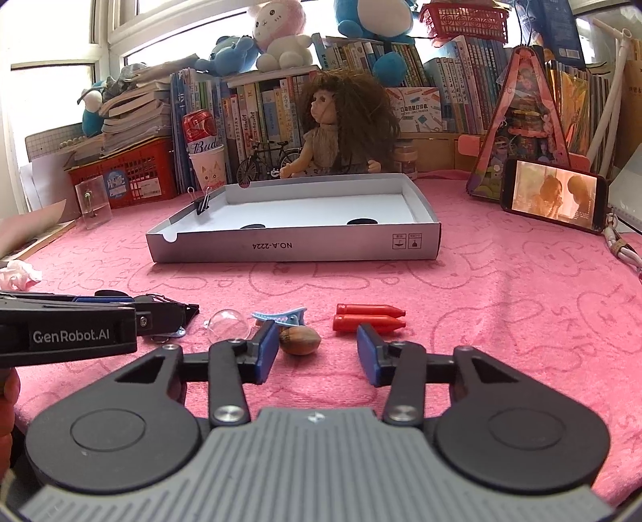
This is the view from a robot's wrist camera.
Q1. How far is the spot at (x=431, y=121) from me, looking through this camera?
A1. roughly 21.4 in

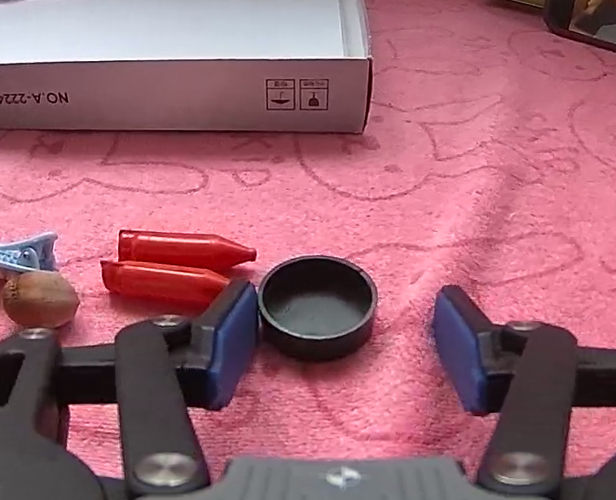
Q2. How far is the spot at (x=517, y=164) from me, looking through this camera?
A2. roughly 9.5 in

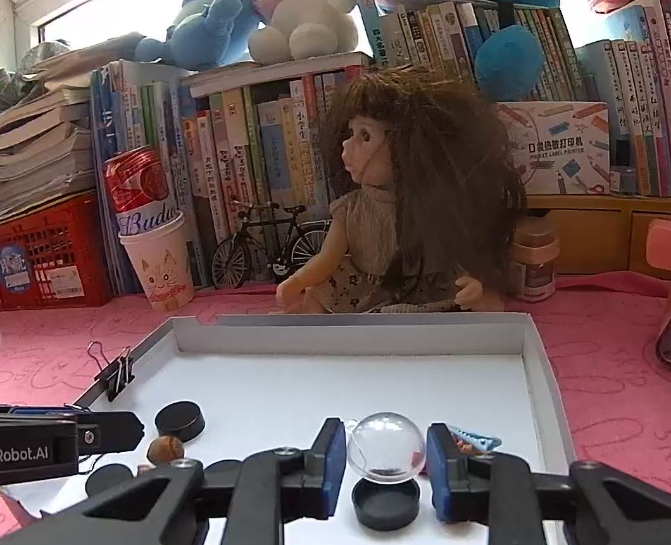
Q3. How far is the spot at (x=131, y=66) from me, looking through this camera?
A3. roughly 19.9 in

